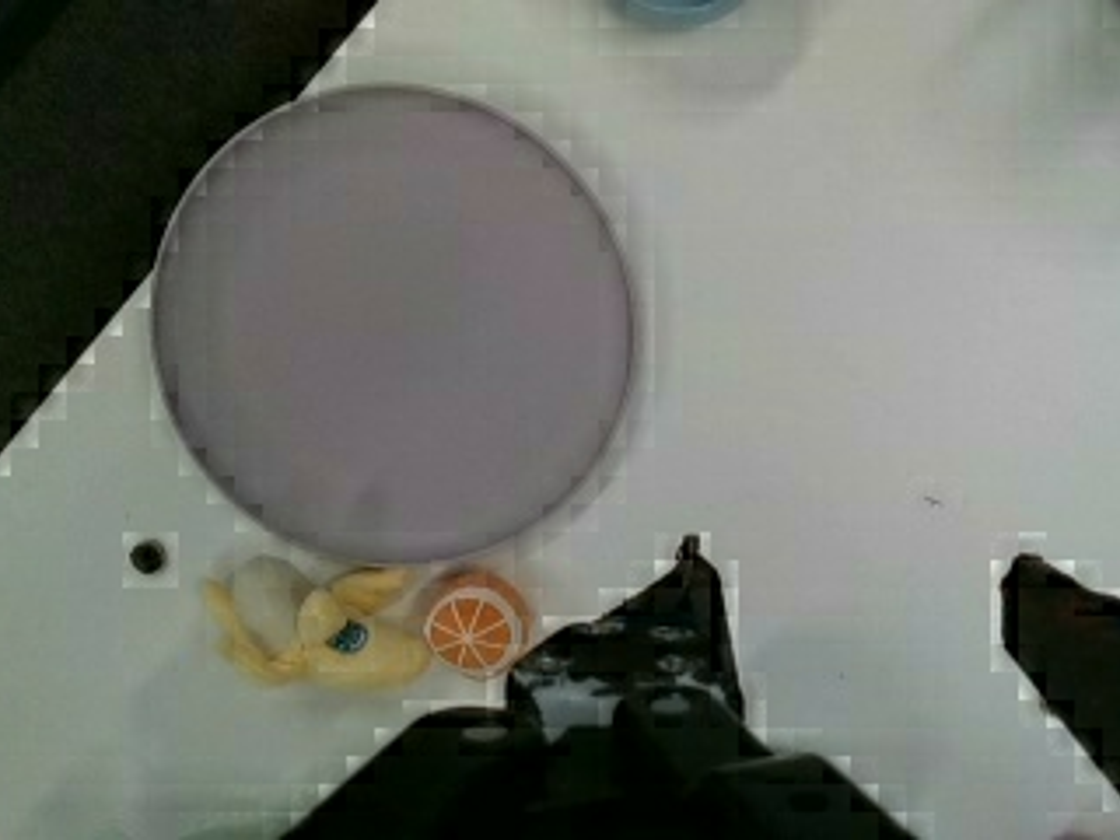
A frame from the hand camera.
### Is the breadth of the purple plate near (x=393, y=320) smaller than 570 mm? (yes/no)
Yes.

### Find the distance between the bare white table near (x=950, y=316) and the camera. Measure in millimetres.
Around 565 mm.

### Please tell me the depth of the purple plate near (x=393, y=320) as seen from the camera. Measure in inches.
Around 20.9 in.

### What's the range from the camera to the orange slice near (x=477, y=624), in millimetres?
Around 535 mm.

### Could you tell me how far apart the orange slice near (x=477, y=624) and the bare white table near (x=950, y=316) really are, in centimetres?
Around 28.9 cm.

